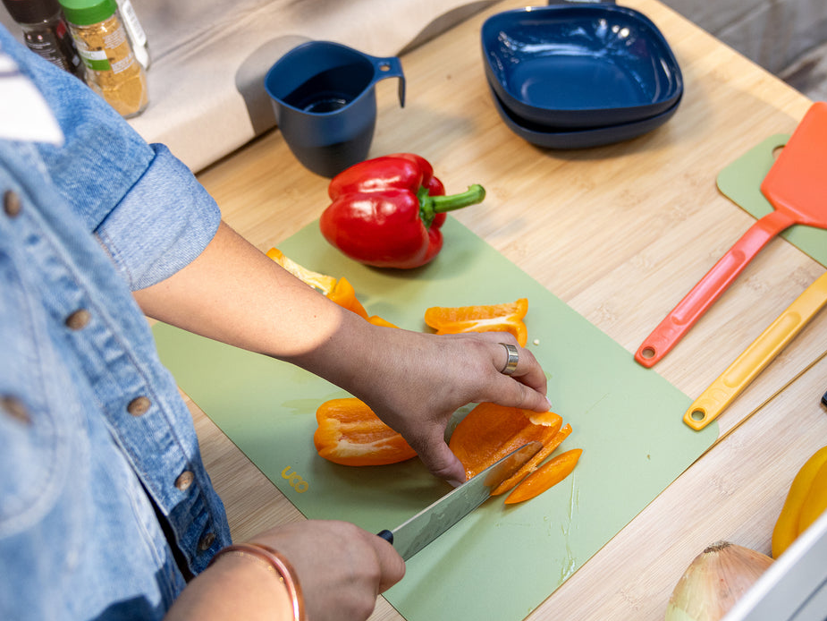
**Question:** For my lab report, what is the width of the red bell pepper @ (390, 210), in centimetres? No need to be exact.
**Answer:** It's about 8 centimetres across.

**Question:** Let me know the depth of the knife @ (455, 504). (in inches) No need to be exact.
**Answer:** The knife @ (455, 504) sits about 34 inches away.

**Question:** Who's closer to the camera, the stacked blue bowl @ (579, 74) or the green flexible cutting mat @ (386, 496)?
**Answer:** The green flexible cutting mat, by the look of it.

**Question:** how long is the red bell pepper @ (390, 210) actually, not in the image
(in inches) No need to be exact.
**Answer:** I'd guess 5 inches.

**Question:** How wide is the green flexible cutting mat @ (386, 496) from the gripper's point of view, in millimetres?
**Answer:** It's about 245 millimetres across.

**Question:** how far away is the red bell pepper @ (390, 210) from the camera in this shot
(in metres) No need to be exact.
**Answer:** About 0.97 metres from the camera.

